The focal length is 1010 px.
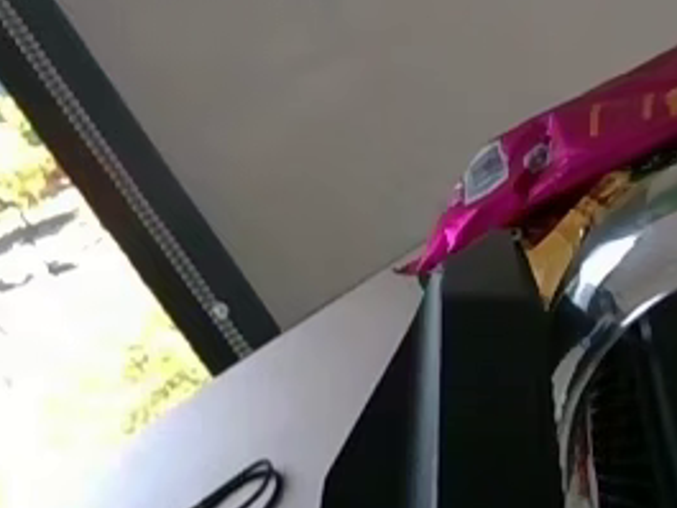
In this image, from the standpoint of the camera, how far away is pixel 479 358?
7.2 centimetres

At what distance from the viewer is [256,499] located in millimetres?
329

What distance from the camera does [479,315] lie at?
7.5 cm

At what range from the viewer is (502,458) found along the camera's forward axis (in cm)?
6.5

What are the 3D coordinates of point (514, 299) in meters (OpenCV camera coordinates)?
(0.014, 0.004, 0.076)

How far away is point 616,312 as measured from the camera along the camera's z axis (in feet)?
0.255

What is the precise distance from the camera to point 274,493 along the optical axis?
1.079ft

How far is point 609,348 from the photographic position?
0.078 metres

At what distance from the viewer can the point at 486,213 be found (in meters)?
0.366

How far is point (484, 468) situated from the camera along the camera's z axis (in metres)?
0.065
